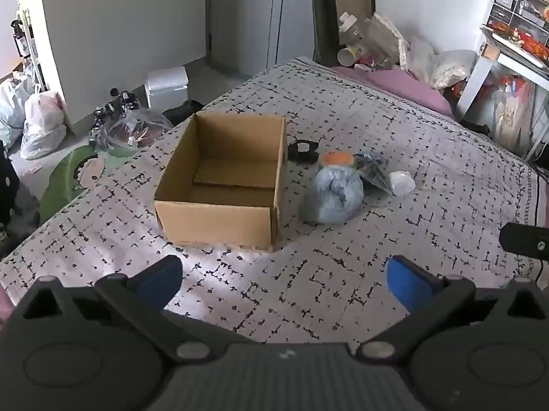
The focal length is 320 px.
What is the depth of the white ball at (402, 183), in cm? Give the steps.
Real span ≈ 4.3 cm
Edge pixels: (400, 171), (404, 196)
Span in pixels = √((404 − 400)² + (196 − 171)²) = 25 px
Distance = focal length × real span ÷ span in pixels = 320 × 4.3 ÷ 25 = 55.0 cm
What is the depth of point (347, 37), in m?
0.918
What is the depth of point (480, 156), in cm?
61.7
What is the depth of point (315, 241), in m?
0.437
